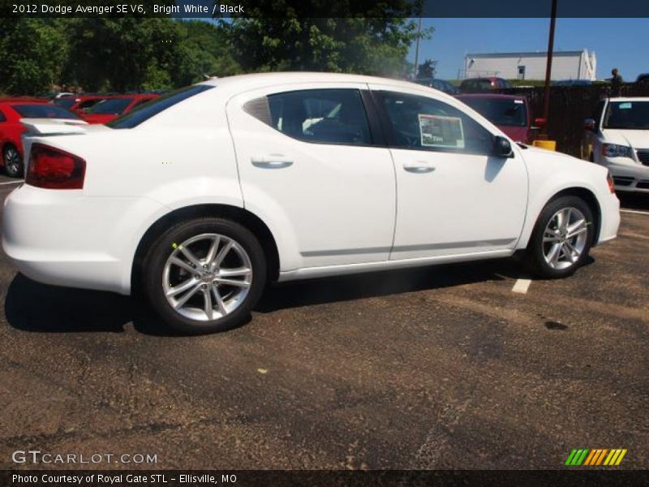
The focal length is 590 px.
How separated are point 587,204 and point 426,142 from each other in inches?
70.1

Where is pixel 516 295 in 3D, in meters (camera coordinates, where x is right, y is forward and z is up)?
(1.48, 4.56, -0.40)

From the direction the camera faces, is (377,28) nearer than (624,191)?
No

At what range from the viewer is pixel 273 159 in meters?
3.59

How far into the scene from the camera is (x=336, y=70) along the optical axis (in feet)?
51.5

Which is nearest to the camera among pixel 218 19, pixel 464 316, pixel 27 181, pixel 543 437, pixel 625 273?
pixel 543 437

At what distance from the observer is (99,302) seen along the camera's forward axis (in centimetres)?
415

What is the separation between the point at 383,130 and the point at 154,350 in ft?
6.70

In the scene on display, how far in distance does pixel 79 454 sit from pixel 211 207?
1.57 metres

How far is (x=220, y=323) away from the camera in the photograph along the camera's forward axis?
12.0 ft

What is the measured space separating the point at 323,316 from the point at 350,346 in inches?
20.3

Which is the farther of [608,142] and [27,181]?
[608,142]

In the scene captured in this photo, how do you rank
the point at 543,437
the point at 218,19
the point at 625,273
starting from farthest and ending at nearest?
the point at 218,19
the point at 625,273
the point at 543,437

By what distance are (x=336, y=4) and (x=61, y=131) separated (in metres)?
13.2

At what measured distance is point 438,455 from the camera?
247 centimetres

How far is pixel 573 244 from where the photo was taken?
16.4 ft

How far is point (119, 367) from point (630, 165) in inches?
311

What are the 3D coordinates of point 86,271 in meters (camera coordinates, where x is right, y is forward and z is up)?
(-1.34, 3.31, -0.16)

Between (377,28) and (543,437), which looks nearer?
(543,437)

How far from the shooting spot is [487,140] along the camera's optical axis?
438 centimetres

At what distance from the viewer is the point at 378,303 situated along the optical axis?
429cm

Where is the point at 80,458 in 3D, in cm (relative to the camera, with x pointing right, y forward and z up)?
(-99, 239, -87)

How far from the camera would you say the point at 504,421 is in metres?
2.74
